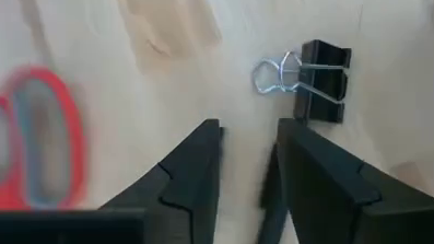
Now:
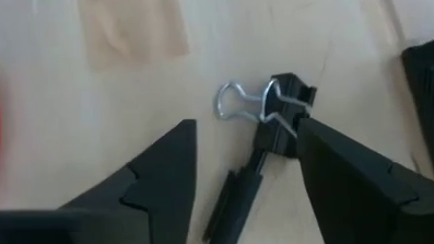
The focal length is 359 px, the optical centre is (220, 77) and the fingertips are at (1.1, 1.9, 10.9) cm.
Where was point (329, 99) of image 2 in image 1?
[371, 55]
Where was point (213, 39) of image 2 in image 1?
[242, 22]
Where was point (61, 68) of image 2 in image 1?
[119, 76]
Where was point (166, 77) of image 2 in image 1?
[205, 66]
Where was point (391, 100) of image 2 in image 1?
out of view
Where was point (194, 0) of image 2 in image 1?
out of view
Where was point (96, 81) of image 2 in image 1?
[148, 83]
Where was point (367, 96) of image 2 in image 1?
[416, 45]
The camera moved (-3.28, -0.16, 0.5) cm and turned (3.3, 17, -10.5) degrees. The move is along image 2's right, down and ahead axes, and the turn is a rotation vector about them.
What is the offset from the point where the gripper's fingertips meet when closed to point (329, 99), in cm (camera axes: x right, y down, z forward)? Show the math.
Match in image 1: (371, 55)
Lens distortion: small
Corrected for the turn = (371, 55) rotated by (-3.3, -17, 10.5) degrees = (257, 93)
Parallax in x = 257 - 329 = -72 px
Pixels from centre = 257 - 220 = 37 px
Depth = (focal length * move right - pixels from centre * move ahead) / parallax = (359 * (-3.28) - 37 * 0.5) / (-72) = (-1177.52 - 18.5) / (-72) = -1196.02 / (-72) = 16.6 cm
Right of the camera = (x - centre x) * depth / focal length = (329 - 220) * 16.6 / 359 = 5.0 cm
Down from the camera = (y - centre y) * depth / focal length = (99 - 77) * 16.6 / 359 = 1.0 cm
From the fingertips = (right, down, depth) - fingertips = (5.0, 1.0, 16.6) - (1.1, 1.9, 10.9) = (3.9, -0.9, 5.7) cm
Would closing now pinch that exact spot? no
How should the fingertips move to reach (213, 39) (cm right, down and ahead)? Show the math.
Match in image 1: (242, 22)
Lens distortion: small
Corrected for the turn = (242, 22) rotated by (-3.3, -17, 10.5) degrees = (143, 37)
Parallax in x = 143 - 213 = -70 px
Pixels from centre = 143 - 220 = -77 px
Depth = (focal length * move right - pixels from centre * move ahead) / parallax = (359 * (-3.28) - (-77) * 0.5) / (-70) = (-1177.52 - (-38.5)) / (-70) = -1139.02 / (-70) = 16.3 cm
Right of the camera = (x - centre x) * depth / focal length = (213 - 220) * 16.3 / 359 = -0.3 cm
Down from the camera = (y - centre y) * depth / focal length = (39 - 77) * 16.3 / 359 = -1.7 cm
From the fingertips = (right, down, depth) - fingertips = (-0.3, -1.7, 16.3) - (1.1, 1.9, 10.9) = (-1.4, -3.6, 5.4) cm
Would closing now pinch that exact spot? no
